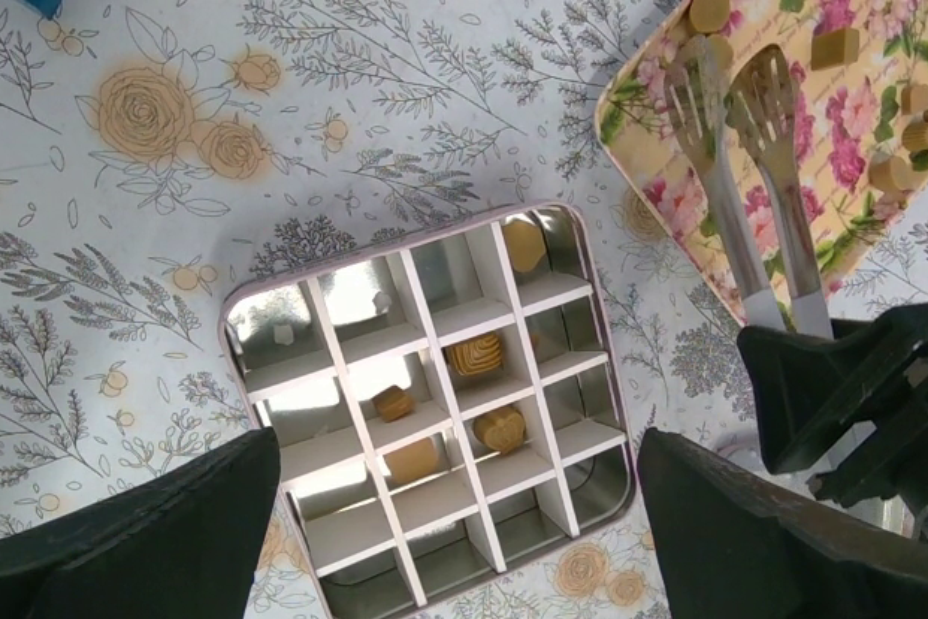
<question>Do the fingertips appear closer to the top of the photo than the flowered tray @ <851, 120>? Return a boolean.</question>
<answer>False.</answer>
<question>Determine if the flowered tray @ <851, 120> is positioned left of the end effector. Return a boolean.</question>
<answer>False</answer>
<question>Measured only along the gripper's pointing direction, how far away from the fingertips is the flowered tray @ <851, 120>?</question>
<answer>Looking down the gripper's axis, the fingertips are behind the flowered tray @ <851, 120> by 316 mm.</answer>
